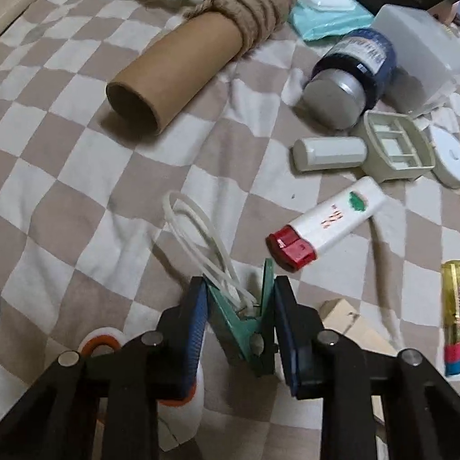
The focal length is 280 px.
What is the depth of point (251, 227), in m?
0.145
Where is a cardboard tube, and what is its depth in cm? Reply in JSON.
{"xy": [172, 77], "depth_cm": 13.5}
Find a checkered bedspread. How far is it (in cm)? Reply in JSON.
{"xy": [35, 198], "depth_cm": 13.0}
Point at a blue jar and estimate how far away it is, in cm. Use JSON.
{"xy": [354, 75], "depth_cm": 15.4}
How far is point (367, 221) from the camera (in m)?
0.161
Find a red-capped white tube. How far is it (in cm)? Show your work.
Pixel: (324, 223)
Opposite edges: (316, 206), (338, 241)
Span in pixels = √((338 - 316)² + (241 - 206)²) = 41 px
Actual span ≈ 2.3 cm
Depth = focal length · actual span / span in pixels = 280 · 2.3 / 41 = 15.7 cm
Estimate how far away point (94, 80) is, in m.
0.164
